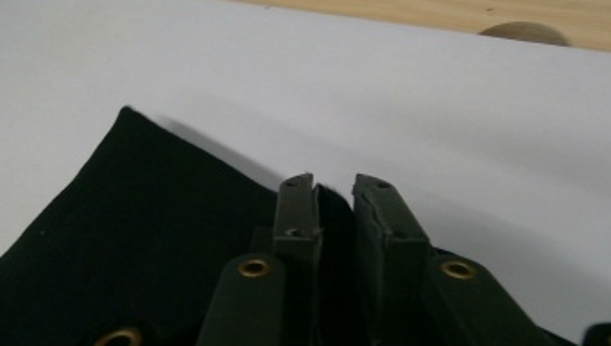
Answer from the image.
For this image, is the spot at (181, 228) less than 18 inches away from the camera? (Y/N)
Y
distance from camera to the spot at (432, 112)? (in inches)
~6.9 inches
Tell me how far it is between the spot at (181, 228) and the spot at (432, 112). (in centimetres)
~12.6 centimetres
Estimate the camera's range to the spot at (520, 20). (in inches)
~8.5 inches
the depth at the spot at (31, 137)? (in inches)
~10.2 inches
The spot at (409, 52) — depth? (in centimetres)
~19.7 centimetres
